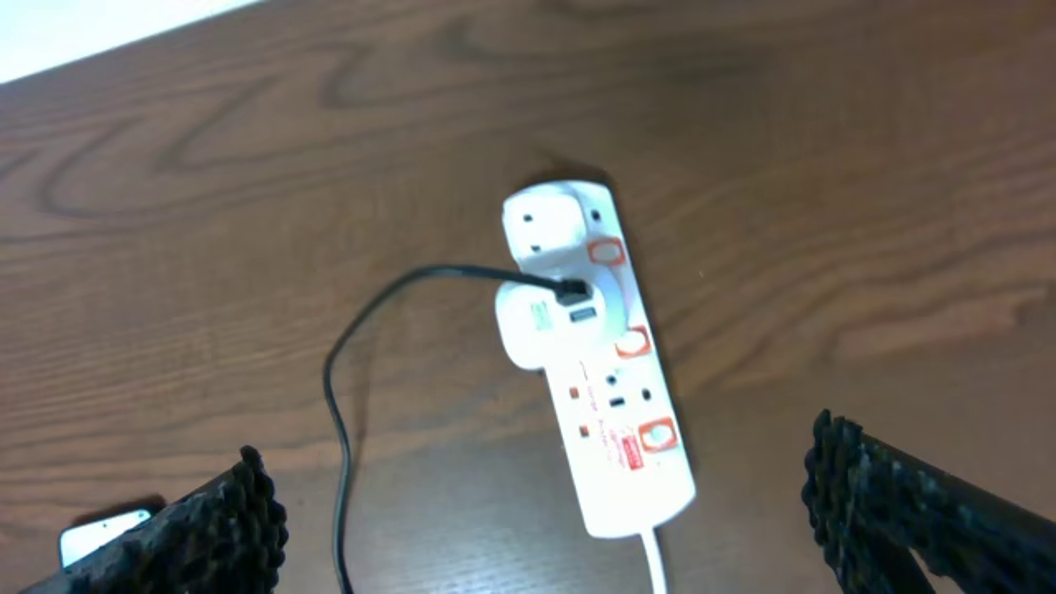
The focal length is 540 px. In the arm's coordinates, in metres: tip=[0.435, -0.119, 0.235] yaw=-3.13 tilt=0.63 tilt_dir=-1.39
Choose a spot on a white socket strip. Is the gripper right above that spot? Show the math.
White socket strip: pixel (584, 340)
Going straight down, the gripper lands at: (571, 425)
Gap right in the picture: about 0.009 m
Gap up in the picture: about 0.045 m
Picture right, in the arm's axes = (cos(yaw), sin(yaw)) = (cos(-3.13), sin(-3.13)) = (-1.000, -0.012)
Picture up, in the arm's axes = (-sin(yaw), cos(yaw)) = (0.012, -1.000)
Move = gap right * picture right + gap up * picture up = 0.009 * (-1.000, -0.012) + 0.045 * (0.012, -1.000) = (-0.008, -0.045) m
Goal = tip + move = (0.435, -0.119) + (-0.008, -0.045) = (0.427, -0.164) m
Distance to move = sqrt((-0.008)^2 + (-0.045)^2) = 0.046 m
Lined up (within 0.02 m)? 0.046 >= 0.02, so no
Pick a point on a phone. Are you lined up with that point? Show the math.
Phone: pixel (78, 537)
Going straight down, the gripper lands at: (571, 425)
Gap right in the picture: about -0.335 m
Gap up in the picture: about -0.079 m
Picture right, in the arm's axes = (cos(yaw), sin(yaw)) = (cos(-3.13), sin(-3.13)) = (-1.000, -0.012)
Picture up, in the arm's axes = (-sin(yaw), cos(yaw)) = (0.012, -1.000)
Move = gap right * picture right + gap up * picture up = -0.335 * (-1.000, -0.012) + (-0.079) * (0.012, -1.000) = (0.334, 0.083) m
Goal = tip + move = (0.435, -0.119) + (0.334, 0.083) = (0.769, -0.036) m
Distance to move = sqrt(0.334^2 + 0.083^2) = 0.344 m
Lined up (within 0.02 m)? 0.344 >= 0.02, so no
